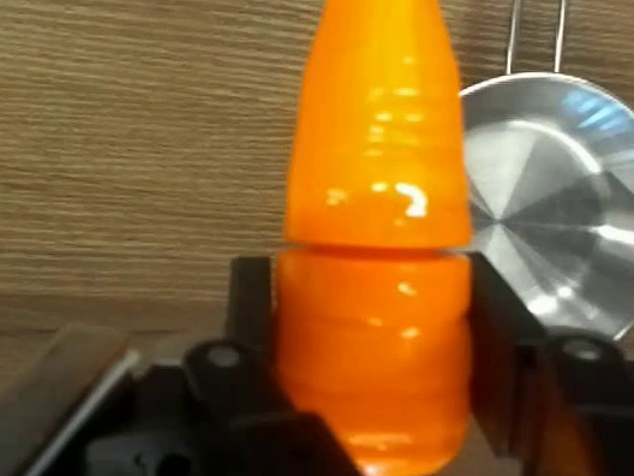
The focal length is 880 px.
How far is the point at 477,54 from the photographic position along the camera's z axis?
39.7 centimetres

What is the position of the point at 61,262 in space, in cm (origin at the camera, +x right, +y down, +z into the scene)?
(-11.5, 1.1, 38.9)

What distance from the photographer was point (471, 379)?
14.5 cm

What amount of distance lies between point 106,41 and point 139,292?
11.4cm

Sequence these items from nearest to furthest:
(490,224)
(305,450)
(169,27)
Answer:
1. (305,450)
2. (169,27)
3. (490,224)

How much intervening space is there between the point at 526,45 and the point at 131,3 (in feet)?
0.570

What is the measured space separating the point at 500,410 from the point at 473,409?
0.42 inches

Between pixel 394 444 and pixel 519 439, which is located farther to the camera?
pixel 394 444

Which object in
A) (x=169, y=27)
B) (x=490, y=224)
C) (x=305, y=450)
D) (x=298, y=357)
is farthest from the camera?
(x=490, y=224)

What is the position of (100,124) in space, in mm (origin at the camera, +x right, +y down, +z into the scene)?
(-94, -50, 375)

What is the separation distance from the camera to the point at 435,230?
146 millimetres

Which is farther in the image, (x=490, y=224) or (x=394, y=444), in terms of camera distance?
(x=490, y=224)

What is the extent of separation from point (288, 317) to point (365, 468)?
5.3cm

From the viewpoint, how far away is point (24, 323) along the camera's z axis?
1.290 feet

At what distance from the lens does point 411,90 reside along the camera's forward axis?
146 mm

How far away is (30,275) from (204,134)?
10.2 centimetres

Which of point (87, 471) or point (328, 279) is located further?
point (328, 279)

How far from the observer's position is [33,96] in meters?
0.367

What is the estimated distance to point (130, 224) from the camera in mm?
390

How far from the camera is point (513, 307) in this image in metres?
0.145

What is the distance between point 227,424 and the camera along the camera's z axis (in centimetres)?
10.7

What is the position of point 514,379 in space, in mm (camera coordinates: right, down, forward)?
(28, 20, 131)
